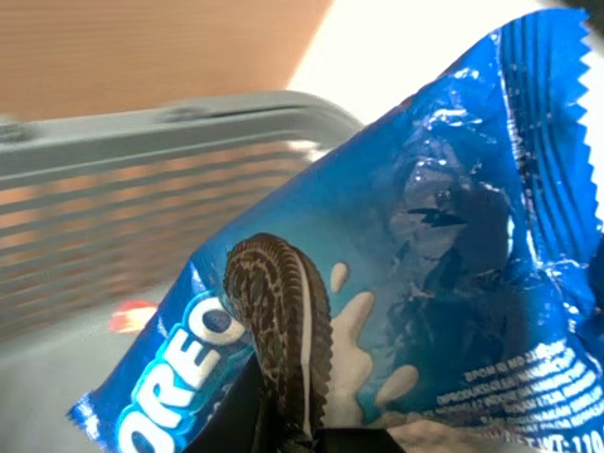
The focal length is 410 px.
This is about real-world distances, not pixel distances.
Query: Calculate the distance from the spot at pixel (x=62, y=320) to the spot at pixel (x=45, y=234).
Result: 146 mm
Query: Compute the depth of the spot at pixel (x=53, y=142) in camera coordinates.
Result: 219 mm
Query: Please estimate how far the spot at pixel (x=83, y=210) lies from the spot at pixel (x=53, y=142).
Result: 65 mm
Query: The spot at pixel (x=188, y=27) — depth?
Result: 489 mm
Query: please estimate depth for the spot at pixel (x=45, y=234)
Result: 270 mm
